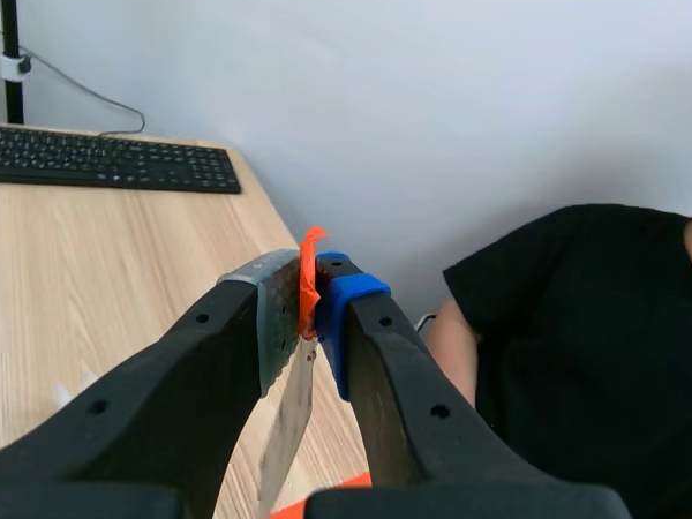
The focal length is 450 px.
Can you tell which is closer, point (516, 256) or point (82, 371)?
point (82, 371)

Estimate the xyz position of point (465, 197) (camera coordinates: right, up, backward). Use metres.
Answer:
(0.218, 0.113, -0.822)

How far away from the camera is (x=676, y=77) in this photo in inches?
25.64

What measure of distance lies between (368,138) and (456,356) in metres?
0.402

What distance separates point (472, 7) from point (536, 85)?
0.512 feet

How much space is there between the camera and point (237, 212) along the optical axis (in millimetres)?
718

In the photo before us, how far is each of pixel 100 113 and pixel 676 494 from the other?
1.119 m

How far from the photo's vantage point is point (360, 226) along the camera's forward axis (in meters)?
0.899

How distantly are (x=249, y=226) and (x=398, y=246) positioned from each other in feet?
1.070

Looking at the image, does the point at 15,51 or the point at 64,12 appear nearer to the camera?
the point at 15,51

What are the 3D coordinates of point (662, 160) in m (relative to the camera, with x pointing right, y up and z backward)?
(0.513, 0.160, -0.716)

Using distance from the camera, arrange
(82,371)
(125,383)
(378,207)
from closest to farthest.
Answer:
(125,383) → (82,371) → (378,207)

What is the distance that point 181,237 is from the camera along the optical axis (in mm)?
629

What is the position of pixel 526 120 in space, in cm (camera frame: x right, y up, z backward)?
(29.5, 22.7, -72.9)

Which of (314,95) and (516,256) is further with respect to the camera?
(314,95)

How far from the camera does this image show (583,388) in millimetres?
584

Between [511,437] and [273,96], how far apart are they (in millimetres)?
668

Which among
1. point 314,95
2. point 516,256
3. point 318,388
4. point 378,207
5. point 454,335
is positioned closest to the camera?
point 318,388

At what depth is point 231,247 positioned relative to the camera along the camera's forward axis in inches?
25.71

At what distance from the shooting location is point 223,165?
0.773 m

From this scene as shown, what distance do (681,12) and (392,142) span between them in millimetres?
446

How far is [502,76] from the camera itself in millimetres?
703

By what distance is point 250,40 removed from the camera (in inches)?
29.71
